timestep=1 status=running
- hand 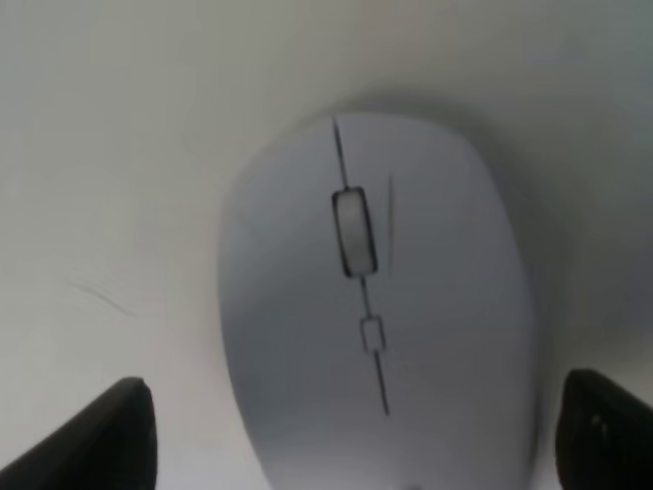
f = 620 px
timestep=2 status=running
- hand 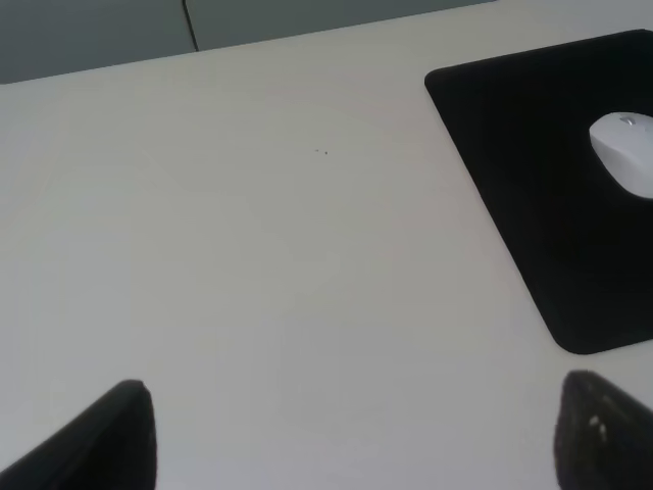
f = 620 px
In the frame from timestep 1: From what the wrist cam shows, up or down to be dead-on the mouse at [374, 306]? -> Looks like up.
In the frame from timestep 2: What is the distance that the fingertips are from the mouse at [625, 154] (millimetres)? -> About 437 mm straight-line.
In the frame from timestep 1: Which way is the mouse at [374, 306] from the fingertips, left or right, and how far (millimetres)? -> 5 mm right to line up with the mouse at [374, 306].
